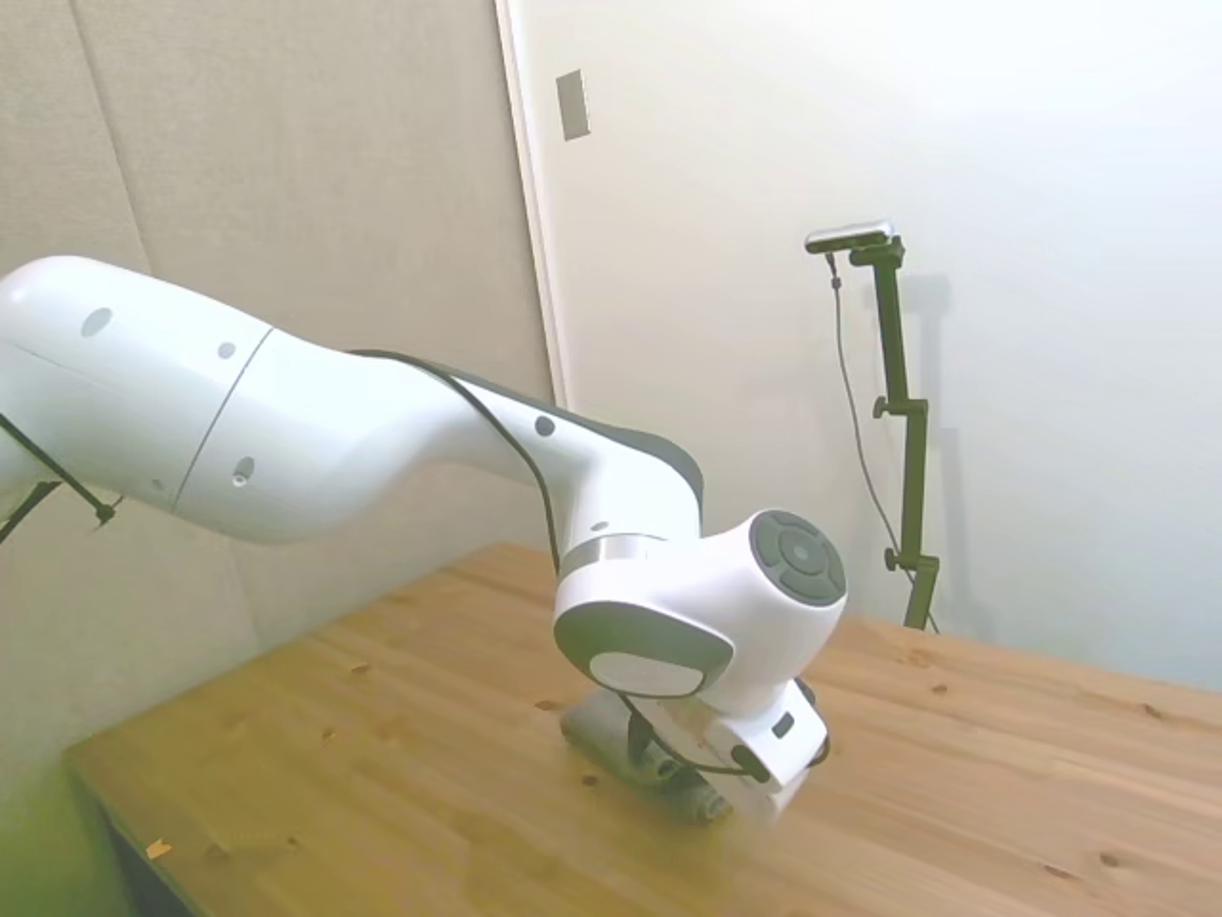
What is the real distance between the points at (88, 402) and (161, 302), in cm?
5.5
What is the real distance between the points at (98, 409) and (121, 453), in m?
0.02
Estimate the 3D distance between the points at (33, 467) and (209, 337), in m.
0.09
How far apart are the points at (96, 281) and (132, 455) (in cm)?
8.0
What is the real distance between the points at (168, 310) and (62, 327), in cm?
4.2
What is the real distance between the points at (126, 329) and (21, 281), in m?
0.05
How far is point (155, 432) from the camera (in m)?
0.34
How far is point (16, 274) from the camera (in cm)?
33.2
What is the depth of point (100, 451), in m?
0.34
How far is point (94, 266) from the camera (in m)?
0.35
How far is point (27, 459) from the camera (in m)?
0.33
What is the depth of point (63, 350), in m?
0.32
